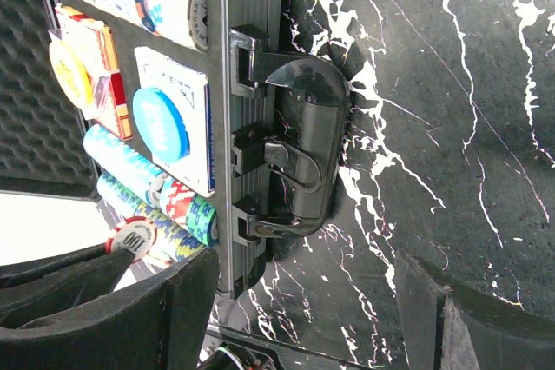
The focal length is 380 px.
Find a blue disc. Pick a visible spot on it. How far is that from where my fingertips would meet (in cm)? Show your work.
Where the fingertips would meet: pixel (303, 257), depth ≈ 14.9 cm
Blue disc: pixel (158, 117), depth ≈ 23.7 cm
Ahead = object depth − fingertip depth = 23.7 − 14.9 = 8.8 cm
Right of the fingertips ≈ -9.7 cm
Down from the fingertips ≈ -7.7 cm
Distance = √(ahead² + right² + down²) = √(8.8² + (-9.7)² + (-7.7)²) = 15.2 cm
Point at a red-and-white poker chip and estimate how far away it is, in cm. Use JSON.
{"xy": [135, 232], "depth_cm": 27.4}
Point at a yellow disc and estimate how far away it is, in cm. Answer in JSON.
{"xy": [70, 73], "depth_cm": 28.7}
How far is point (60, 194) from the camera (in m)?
0.428
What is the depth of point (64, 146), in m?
0.410
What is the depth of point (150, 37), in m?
0.241
